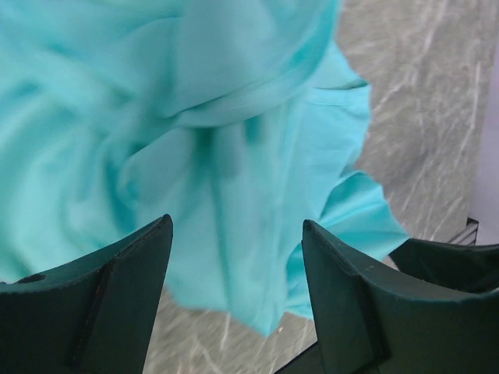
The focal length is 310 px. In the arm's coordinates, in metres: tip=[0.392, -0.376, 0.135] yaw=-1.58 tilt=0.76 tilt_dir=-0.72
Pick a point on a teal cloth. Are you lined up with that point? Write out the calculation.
Teal cloth: pixel (217, 114)
Spot straight below the gripper: (165, 170)
Offset right in the image: about 0.018 m
Offset up in the image: about 0.047 m
Image right, in the arm's axes = (cos(yaw), sin(yaw)) = (cos(-1.58), sin(-1.58)) = (-0.009, -1.000)
Image up, in the arm's axes = (-sin(yaw), cos(yaw)) = (1.000, -0.009)
Move = offset right * image right + offset up * image up = 0.018 * (-0.009, -1.000) + 0.047 * (1.000, -0.009) = (0.047, -0.018) m
New position = tip + move = (0.392, -0.376) + (0.047, -0.018) = (0.439, -0.394) m
Distance to move = sqrt(0.047^2 + (-0.018)^2) = 0.050 m
Lined up (within 0.02 m)? 0.050 >= 0.02, so no
